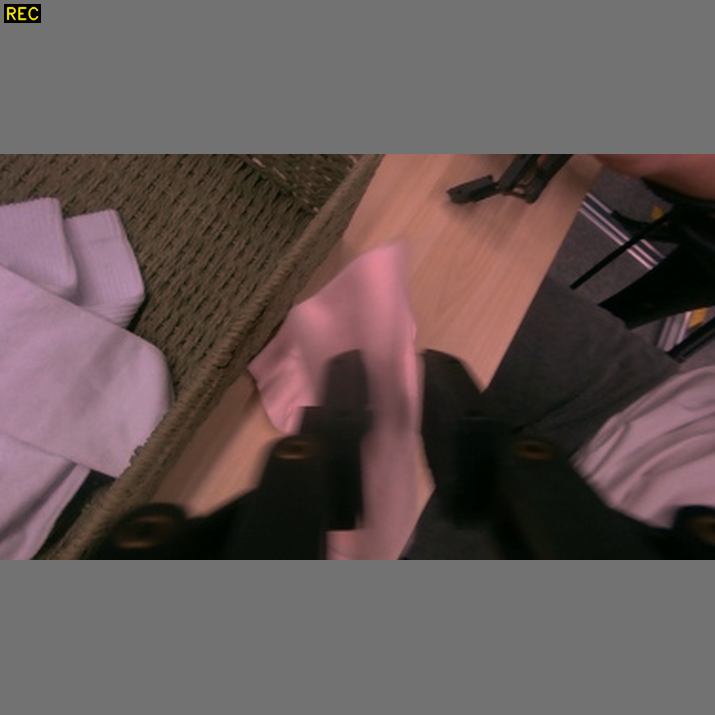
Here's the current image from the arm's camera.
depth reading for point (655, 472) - 39 centimeters.
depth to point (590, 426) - 45 centimeters.
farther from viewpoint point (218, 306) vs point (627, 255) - Point (627, 255).
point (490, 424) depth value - 8 centimeters.
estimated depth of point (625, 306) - 57 centimeters.
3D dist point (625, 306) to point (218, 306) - 55 centimeters.
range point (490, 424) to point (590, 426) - 44 centimeters.
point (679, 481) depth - 37 centimeters.
